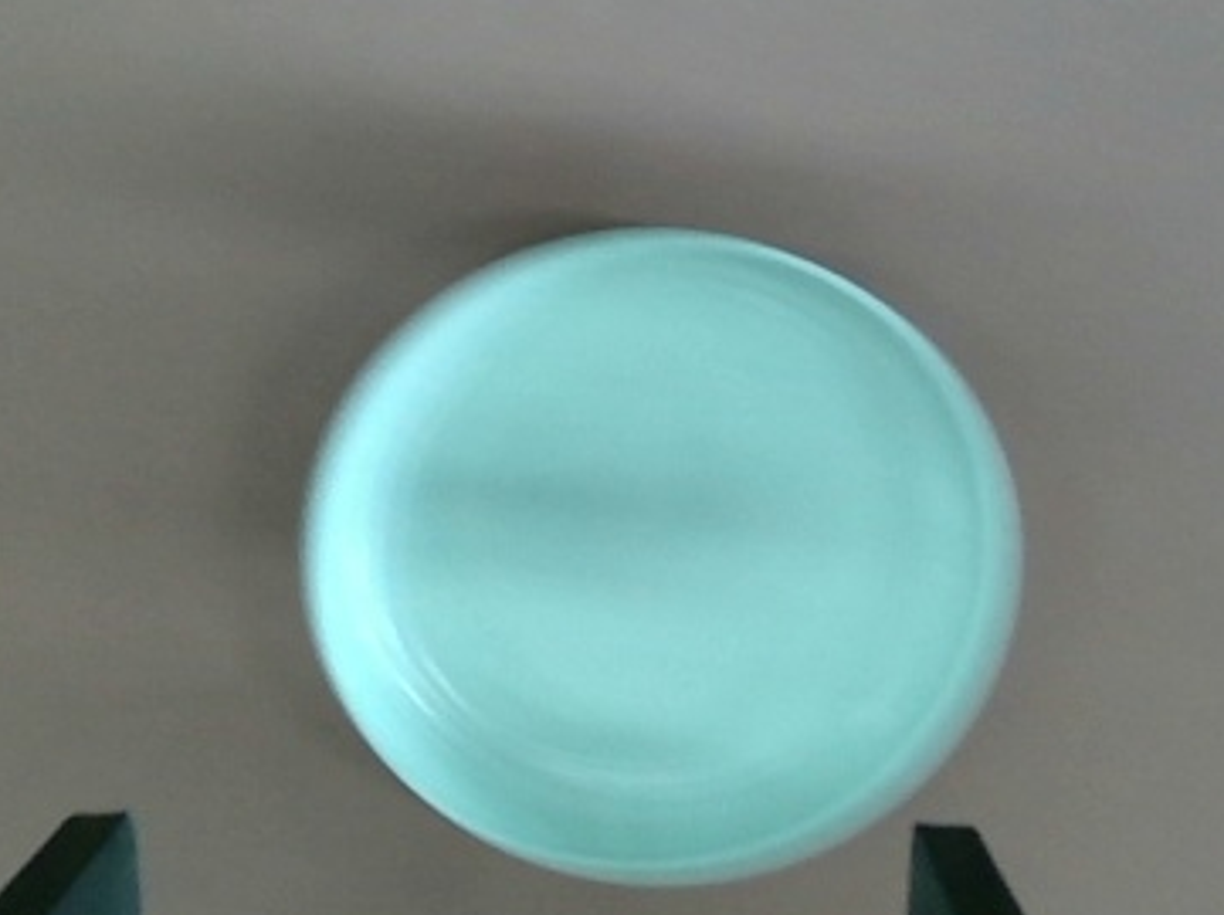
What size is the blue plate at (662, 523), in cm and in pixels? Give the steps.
Real span: about 20.1 cm
Edge pixels: (306, 557), (1018, 557)
Span in the image = 1018 - 306 = 712 px
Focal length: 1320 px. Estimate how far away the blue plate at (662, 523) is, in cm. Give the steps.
Depth = focal length * real span / span in the image = 1320 * 20.1 / 712 = 37.3 cm
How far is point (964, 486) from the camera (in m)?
0.38
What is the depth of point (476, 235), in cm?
37.1
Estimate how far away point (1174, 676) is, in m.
0.41
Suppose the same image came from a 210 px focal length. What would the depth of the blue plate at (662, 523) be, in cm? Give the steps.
Depth = focal length * real span / span in the image = 210 * 20.1 / 712 = 5.9 cm
